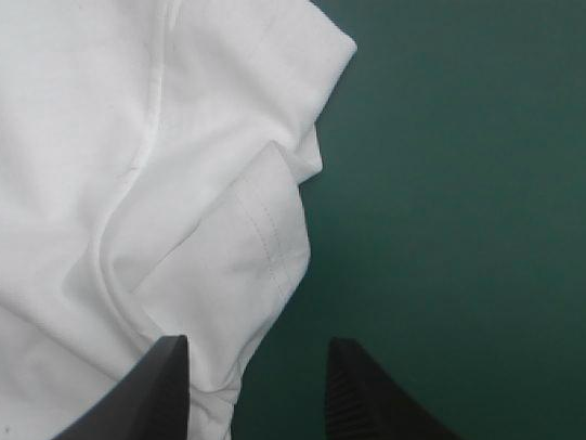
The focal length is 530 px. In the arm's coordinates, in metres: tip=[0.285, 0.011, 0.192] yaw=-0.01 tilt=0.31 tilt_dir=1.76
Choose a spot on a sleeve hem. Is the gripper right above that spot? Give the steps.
Sleeve hem: pixel (254, 234)
Where the gripper would land: (269, 302)
Offset right in the image ≈ -0.006 m
Offset up in the image ≈ 0.027 m
Image right, in the arm's axes = (cos(yaw), sin(yaw)) = (cos(-0.01), sin(-0.01)) = (1.000, -0.010)
Image up, in the arm's axes = (-sin(yaw), cos(yaw)) = (0.010, 1.000)
Move = offset right × image right + offset up × image up = -0.006 × (1.000, -0.010) + 0.027 × (0.010, 1.000) = (-0.006, 0.027) m
Goal = tip + move = (0.285, 0.011) + (-0.006, 0.027) = (0.279, 0.038) m
Length of the move = √((-0.006)² + 0.027²) = 0.028 m
Lined up (within 0.02 m)? 0.028 ≥ 0.02, so no
